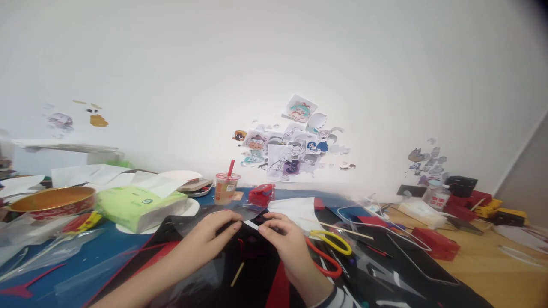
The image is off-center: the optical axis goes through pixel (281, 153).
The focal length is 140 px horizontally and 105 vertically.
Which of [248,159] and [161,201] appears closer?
[161,201]

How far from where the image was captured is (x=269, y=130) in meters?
0.642

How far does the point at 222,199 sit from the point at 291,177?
0.351 m

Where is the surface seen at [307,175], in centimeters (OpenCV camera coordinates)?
(13.9, 15.5, 72.9)

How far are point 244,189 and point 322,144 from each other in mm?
466

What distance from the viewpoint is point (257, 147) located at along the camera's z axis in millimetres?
656

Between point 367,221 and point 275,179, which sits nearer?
point 367,221

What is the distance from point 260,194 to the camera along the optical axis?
559 millimetres

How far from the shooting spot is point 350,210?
568mm

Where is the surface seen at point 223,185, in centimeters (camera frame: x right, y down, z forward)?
(-20.6, 15.1, 48.0)

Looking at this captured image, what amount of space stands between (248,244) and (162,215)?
275 millimetres

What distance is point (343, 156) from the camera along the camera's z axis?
72.8 centimetres

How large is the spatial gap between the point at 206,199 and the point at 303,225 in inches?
14.10

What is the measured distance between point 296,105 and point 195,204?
0.651 metres

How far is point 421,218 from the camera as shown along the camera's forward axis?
0.656 meters

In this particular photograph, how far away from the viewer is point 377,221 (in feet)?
1.684

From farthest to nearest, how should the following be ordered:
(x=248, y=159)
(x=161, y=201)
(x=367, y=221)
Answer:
(x=248, y=159) > (x=367, y=221) > (x=161, y=201)

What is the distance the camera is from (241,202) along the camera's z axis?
0.536 meters

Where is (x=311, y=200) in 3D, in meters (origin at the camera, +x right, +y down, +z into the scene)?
(0.104, 0.222, 0.486)

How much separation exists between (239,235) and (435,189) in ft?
3.880

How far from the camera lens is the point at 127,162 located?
60.4cm

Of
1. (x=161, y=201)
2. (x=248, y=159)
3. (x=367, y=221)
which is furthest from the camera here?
(x=248, y=159)
